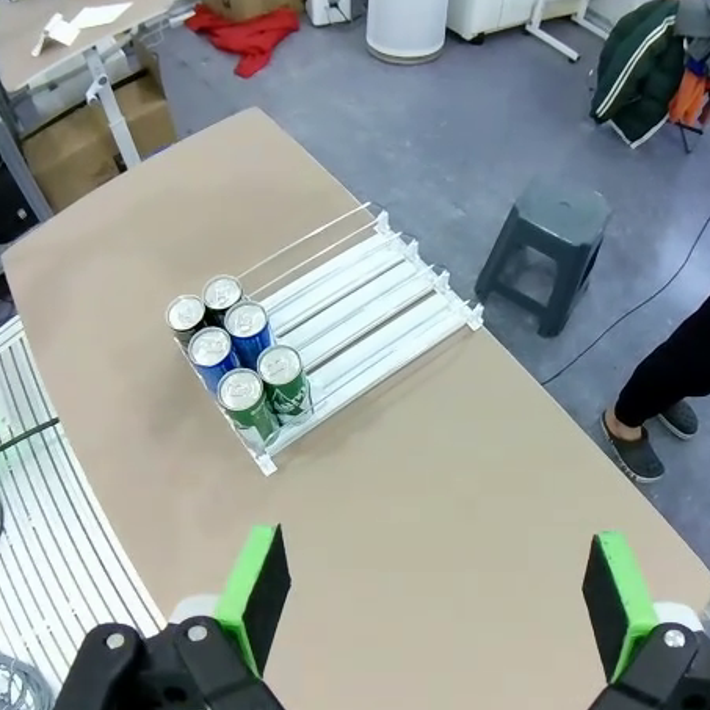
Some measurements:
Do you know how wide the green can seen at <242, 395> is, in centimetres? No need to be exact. 5 cm or so.
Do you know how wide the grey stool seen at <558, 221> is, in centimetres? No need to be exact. 29 cm or so.
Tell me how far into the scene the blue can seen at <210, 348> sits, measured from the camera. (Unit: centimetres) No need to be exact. It's 62 cm away.
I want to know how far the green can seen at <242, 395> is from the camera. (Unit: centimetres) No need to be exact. 60 cm, roughly.
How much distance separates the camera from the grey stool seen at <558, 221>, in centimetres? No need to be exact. It's roughly 155 cm from the lens.
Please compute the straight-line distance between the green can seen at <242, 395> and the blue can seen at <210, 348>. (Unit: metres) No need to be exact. Estimated: 0.07 m.
